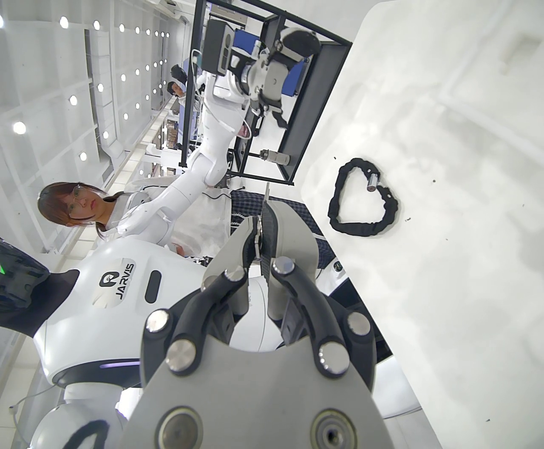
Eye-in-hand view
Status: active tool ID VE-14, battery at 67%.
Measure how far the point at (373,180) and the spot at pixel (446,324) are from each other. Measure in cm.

Roughly 30 cm in a straight line.

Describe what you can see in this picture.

A sideways view past your gripper shows a white robot labelled JARVIS, a person with reddish-brown hair behind it, a black frame, and a black loop on a white surface in a brightly lit room.

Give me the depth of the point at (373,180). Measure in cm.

45 cm or so.

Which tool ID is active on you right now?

Tool ID VE-14

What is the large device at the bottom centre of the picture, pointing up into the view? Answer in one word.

Gripper

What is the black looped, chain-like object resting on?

It is resting on a white surface.

